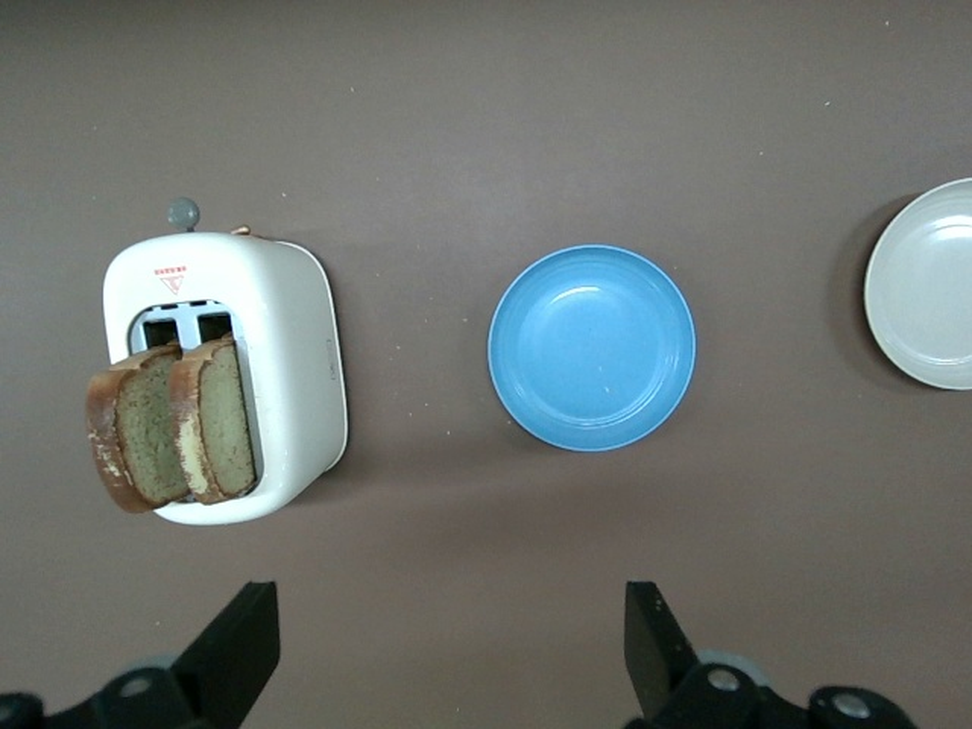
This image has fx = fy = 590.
[request] Work out how far left or right the bread slice at pixel (129, 432) is from the claw. I need it in metres.
[reply] About 0.220 m left.
[request] What is the depth gap between the gripper fingertips and the blue plate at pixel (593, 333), along the approach direction only (metres)?
[reply] Approx. 0.421 m.
[request] How far left or right of the fingertips is the blue plate (metres)?
[reply] 0.110 m right or so.
[request] Find how much the bread slice at pixel (129, 432) is above or below the end effector axis, per the wrist camera. I need it in metres.
[reply] About 0.005 m up.
[request] gripper pushed 0.1 m where it points... still short of the bread slice at pixel (129, 432)? True or false?
[reply] true
